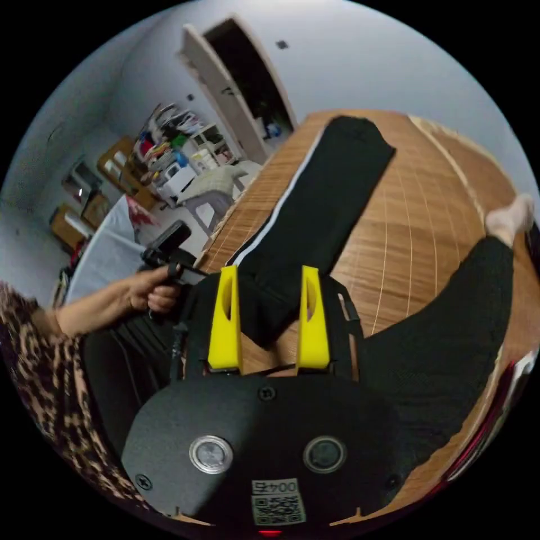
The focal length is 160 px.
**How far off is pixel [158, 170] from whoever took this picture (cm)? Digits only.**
235.7

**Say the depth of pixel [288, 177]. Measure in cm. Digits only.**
55.0

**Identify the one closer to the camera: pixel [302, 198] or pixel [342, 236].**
pixel [342, 236]

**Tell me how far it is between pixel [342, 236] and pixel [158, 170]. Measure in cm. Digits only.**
382.6

